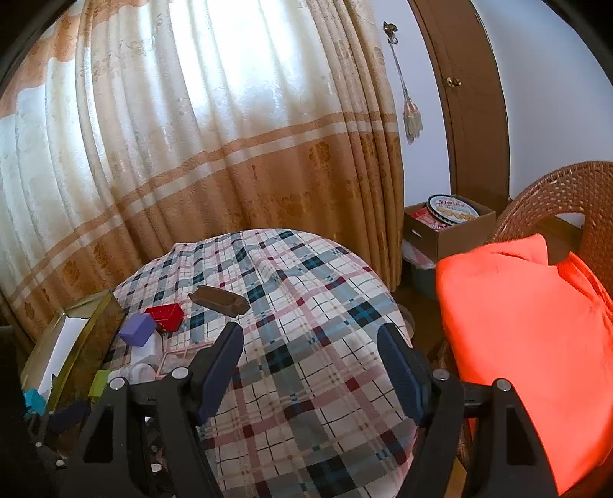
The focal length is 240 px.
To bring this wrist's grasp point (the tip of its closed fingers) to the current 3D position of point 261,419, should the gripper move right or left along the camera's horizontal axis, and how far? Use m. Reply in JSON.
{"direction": "left", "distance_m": 0.034}

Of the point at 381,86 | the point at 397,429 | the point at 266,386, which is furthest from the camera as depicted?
the point at 381,86

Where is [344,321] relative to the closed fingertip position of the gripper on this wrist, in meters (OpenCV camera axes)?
(0.029, 0.012, 0.065)

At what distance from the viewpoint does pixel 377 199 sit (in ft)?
2.49

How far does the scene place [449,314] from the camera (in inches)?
12.49

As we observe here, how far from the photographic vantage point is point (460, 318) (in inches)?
11.74

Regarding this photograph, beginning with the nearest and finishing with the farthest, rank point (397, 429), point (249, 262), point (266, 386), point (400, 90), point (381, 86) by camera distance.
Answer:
point (397, 429) → point (266, 386) → point (249, 262) → point (381, 86) → point (400, 90)

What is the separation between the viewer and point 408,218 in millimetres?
905

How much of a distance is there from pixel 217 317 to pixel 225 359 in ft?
0.61

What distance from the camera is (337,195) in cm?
78.4

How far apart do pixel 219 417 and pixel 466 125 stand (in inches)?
56.79

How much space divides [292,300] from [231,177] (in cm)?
49.0

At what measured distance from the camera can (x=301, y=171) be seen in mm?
702

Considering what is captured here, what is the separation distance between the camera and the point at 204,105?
499mm

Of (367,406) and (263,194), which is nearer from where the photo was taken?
(367,406)

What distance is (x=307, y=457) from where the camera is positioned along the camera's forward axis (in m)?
0.10

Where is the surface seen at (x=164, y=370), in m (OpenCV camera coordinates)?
(-0.137, 0.101, 0.176)

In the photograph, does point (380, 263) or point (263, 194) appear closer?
point (263, 194)

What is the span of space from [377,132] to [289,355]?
0.73 meters

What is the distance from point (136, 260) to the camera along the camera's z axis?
22.54 inches

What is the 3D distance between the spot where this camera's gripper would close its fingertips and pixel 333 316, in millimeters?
77

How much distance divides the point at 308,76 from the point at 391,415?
2.652ft

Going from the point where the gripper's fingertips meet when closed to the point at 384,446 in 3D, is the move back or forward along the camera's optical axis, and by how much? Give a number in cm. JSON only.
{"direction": "back", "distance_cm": 3.0}

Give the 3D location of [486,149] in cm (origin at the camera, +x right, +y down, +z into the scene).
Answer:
(100.8, -64.6, 93.6)

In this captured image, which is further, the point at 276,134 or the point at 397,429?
the point at 276,134

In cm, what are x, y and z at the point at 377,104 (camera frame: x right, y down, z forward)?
(22.2, -51.3, 61.1)

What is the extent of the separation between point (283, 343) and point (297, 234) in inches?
8.11
